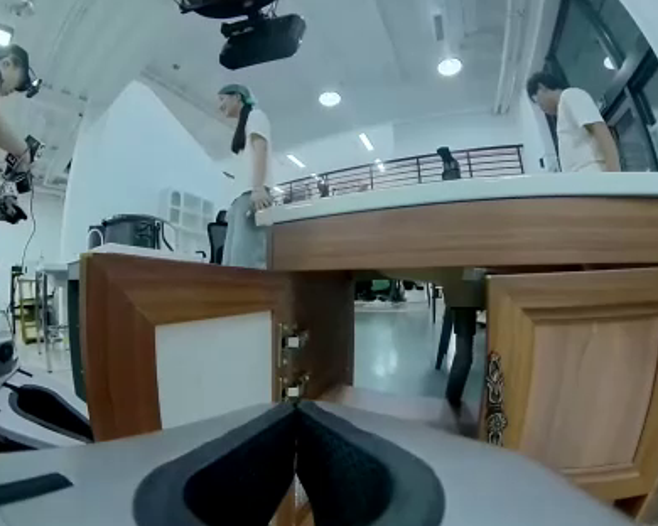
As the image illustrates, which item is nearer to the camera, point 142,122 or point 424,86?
point 142,122

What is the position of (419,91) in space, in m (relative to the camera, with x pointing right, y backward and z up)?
(2.283, -5.498, 4.175)

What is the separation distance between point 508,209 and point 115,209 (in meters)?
3.633

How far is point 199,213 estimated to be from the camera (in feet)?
12.924

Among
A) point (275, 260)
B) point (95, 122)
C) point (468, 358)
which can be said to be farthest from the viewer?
point (95, 122)

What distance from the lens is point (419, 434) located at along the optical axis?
0.265 feet

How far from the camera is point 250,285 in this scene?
11.04 inches

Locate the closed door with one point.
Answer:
(591, 370)

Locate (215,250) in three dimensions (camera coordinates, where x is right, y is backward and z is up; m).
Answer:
(-1.086, -2.275, 0.128)

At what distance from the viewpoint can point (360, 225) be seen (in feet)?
1.011

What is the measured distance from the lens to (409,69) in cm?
493.9

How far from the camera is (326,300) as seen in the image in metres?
0.510

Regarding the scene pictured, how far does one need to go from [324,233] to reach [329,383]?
366 millimetres

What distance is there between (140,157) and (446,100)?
21.996 feet

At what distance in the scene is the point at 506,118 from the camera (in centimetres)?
522.9

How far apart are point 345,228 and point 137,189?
372.9cm

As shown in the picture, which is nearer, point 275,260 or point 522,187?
point 522,187

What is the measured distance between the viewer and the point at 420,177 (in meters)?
5.830
